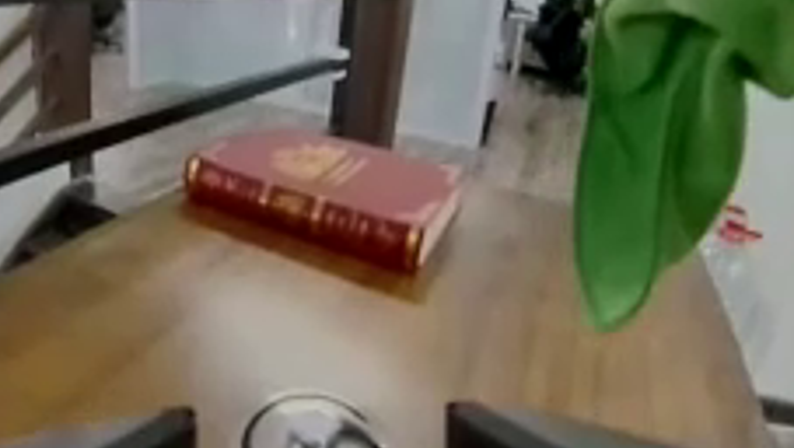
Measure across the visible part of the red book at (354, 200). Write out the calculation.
Real size ≈ 27.0 cm
Edge pixels: (191, 159), (445, 223)
Size in pixels = √((445 - 191)² + (223 - 159)²) = 262 px
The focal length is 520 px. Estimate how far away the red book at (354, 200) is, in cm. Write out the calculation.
Distance from the camera = focal length · real size / size in pixels = 520 · 27.0 / 262 = 53.6 cm
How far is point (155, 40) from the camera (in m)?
3.93
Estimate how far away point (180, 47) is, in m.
3.88
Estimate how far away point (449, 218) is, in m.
0.55
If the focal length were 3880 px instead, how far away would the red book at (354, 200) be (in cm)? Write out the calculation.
Distance from the camera = focal length · real size / size in pixels = 3880 · 27.0 / 262 = 399.8 cm
